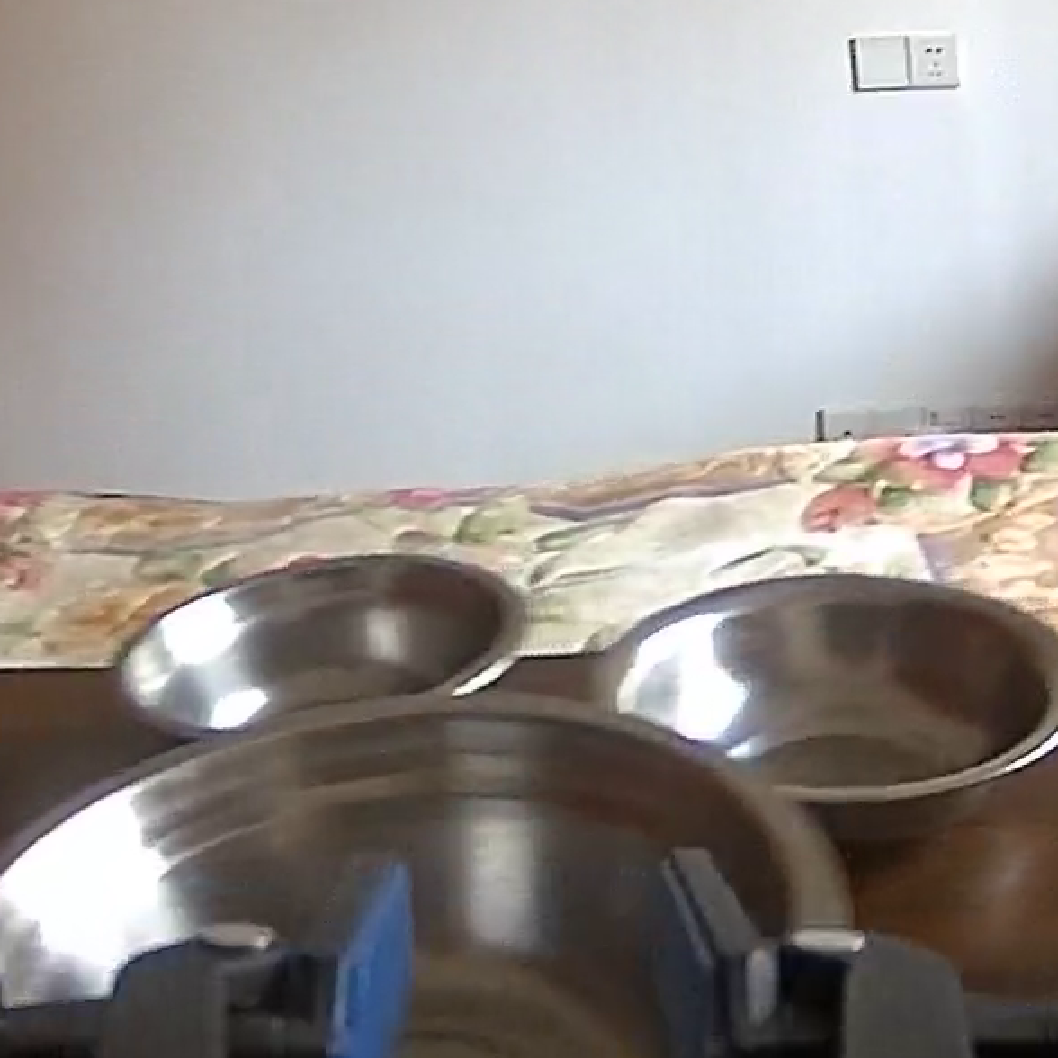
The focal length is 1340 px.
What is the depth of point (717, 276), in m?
2.10
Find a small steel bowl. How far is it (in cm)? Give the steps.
Position in the image: (295, 636)
Edges: (117, 672), (522, 605)
Apparent size = √((522 - 117)² + (672 - 605)²) = 411 px
Real size ≈ 12.9 cm
Distance = focal length · real size / apparent size = 1340 · 12.9 / 411 = 42.1 cm
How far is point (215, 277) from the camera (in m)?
2.19
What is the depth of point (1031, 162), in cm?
196.4
